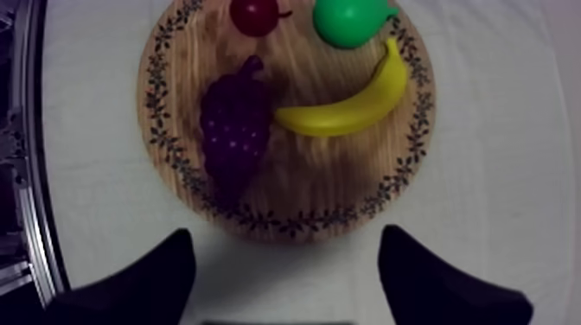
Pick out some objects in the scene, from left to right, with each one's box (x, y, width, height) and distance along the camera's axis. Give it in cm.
round wooden board: [137, 0, 298, 243], 31.8 cm
purple grape bunch: [200, 55, 73, 151], 26.9 cm
yellow banana: [275, 38, 132, 99], 29.6 cm

